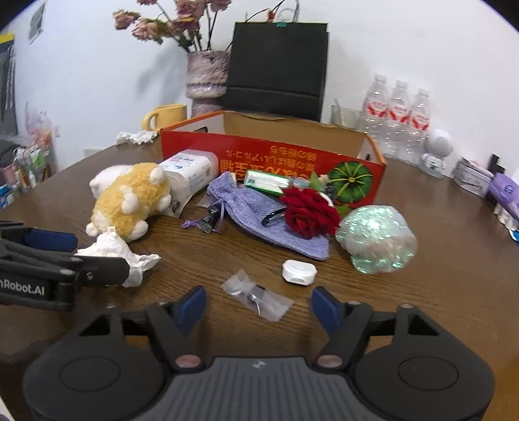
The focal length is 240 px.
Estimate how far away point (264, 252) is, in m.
0.226
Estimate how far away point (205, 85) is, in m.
0.570
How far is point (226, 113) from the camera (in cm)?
50.5
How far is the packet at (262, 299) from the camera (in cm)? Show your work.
Actual span ≈ 4.9 cm
Endpoints: (228, 279), (285, 313)
Apparent span = √((285 - 228)² + (313 - 279)²) = 66 px
Depth = focal length · actual span / apparent span = 240 · 4.9 / 66 = 17.8 cm
